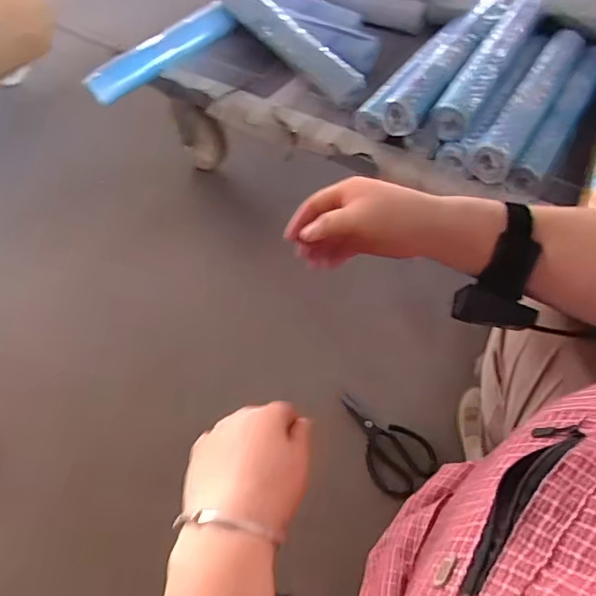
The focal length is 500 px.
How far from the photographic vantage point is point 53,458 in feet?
2.875

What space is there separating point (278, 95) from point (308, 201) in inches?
23.59

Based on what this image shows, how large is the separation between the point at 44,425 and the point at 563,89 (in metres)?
1.061

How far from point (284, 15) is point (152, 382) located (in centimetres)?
79.3

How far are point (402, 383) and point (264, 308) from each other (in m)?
0.303

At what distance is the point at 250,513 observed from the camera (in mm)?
308

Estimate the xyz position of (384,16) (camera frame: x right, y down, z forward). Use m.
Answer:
(0.182, -0.592, 1.054)

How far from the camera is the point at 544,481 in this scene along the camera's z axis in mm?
282

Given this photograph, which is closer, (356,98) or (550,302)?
(550,302)

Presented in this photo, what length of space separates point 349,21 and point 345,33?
5.1 cm

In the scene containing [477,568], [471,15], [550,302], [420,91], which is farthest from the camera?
[471,15]

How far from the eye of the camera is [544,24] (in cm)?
89.9

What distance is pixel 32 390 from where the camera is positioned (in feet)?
2.846

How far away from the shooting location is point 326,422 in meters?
0.982

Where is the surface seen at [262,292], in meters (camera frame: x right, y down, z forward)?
(-0.065, -0.010, 0.908)

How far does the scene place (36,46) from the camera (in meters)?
1.379

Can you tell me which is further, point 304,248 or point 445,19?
point 445,19

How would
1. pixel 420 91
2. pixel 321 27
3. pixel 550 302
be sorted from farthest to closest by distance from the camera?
pixel 321 27
pixel 420 91
pixel 550 302

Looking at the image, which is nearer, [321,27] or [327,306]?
[327,306]

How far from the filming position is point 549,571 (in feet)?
0.821

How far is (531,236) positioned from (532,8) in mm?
680

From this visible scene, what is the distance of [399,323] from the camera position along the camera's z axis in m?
0.944

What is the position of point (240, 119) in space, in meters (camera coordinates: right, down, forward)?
(-0.116, -0.359, 0.995)
